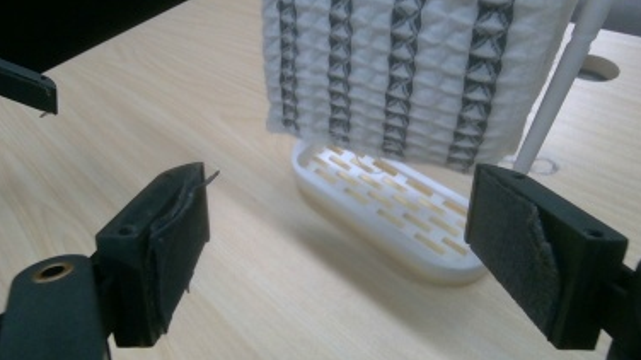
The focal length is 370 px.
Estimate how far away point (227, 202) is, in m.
0.305
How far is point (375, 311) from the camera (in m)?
0.232
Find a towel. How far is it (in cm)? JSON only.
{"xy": [413, 38], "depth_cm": 15.5}
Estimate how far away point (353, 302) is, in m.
0.237
